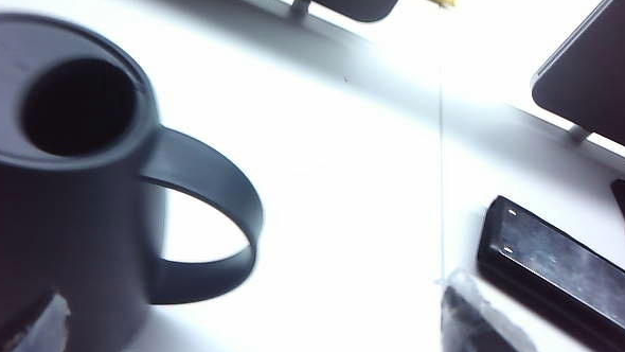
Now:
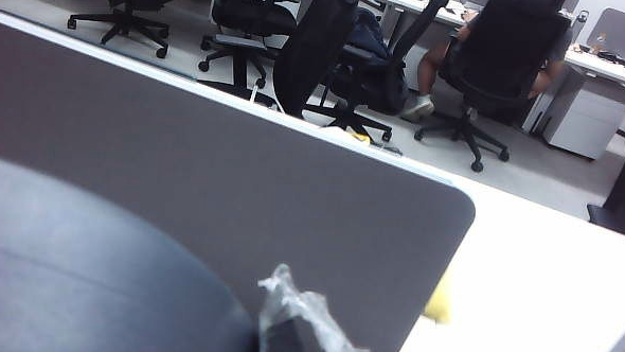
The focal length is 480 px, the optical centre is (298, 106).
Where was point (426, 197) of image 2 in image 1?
out of view
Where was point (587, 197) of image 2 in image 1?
hidden
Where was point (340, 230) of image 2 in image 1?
out of view
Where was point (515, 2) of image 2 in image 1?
out of view
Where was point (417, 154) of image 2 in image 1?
out of view
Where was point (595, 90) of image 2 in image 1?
out of view
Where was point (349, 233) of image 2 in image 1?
out of view
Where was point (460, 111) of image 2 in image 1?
out of view
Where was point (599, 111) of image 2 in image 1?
out of view
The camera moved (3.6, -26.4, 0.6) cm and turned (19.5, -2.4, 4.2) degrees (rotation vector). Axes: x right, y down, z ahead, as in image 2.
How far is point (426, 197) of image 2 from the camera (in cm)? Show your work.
Same point in image 1: out of view, so can't triangulate
Depth by eye ~ 47.4 cm
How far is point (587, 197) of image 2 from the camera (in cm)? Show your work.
Same point in image 1: hidden, so can't triangulate
Depth by eye ~ 310.5 cm
